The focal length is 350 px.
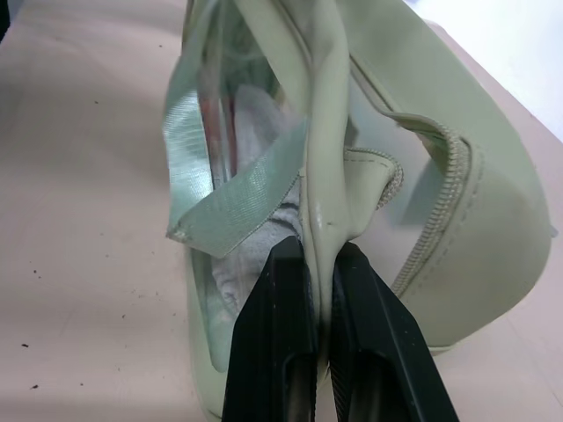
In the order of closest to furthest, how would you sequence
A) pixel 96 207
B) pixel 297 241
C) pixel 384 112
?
pixel 297 241, pixel 384 112, pixel 96 207

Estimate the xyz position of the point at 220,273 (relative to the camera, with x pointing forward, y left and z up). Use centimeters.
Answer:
(16.2, 2.7, -2.9)

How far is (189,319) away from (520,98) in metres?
0.684

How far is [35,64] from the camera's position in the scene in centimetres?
27.4

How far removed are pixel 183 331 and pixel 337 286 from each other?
0.132m

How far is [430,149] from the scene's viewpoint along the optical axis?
92mm

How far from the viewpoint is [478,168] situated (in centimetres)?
8.1

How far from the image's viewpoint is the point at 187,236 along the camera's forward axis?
0.409 ft

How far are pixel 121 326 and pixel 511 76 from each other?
0.736 m

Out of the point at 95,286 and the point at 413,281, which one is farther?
the point at 95,286

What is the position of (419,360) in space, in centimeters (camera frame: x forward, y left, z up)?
(6.0, -2.5, -2.6)

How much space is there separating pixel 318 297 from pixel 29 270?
0.169 meters

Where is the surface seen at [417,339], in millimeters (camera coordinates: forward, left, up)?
(63, -26, -23)

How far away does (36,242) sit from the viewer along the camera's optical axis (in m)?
0.185

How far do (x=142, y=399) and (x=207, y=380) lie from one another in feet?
0.094

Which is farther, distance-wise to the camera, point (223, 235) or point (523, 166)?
point (223, 235)

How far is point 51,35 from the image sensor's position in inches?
12.01

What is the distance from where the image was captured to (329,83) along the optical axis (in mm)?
96

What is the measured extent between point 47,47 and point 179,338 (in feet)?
0.913

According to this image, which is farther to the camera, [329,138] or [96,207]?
[96,207]

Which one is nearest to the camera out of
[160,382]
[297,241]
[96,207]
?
[297,241]

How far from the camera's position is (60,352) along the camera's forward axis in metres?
0.156

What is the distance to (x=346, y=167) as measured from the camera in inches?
3.71
